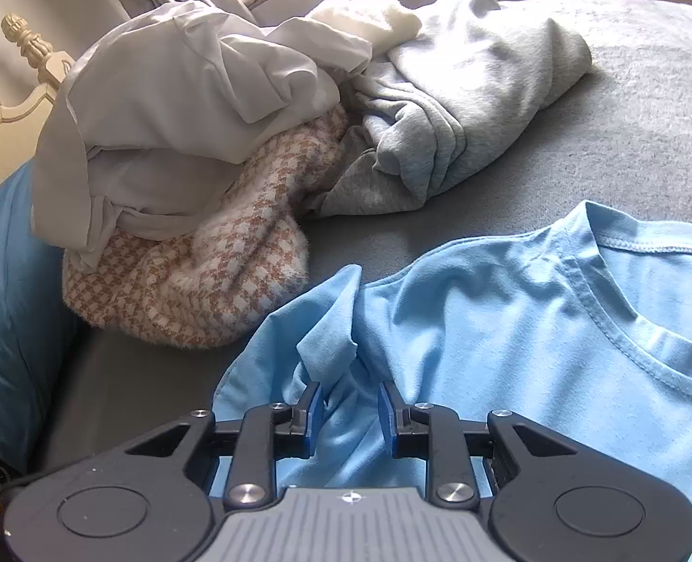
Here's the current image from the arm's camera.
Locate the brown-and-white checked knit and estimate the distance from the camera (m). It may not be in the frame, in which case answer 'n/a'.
<202, 274>, 0.22 m
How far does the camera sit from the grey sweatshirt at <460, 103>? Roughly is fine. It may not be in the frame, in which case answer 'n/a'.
~0.21 m
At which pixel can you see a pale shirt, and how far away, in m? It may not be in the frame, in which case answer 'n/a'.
<188, 103>, 0.24 m
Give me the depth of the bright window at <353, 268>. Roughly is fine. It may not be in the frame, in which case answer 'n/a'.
n/a
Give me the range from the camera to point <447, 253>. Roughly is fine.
~0.18 m
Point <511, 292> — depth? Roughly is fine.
~0.16 m
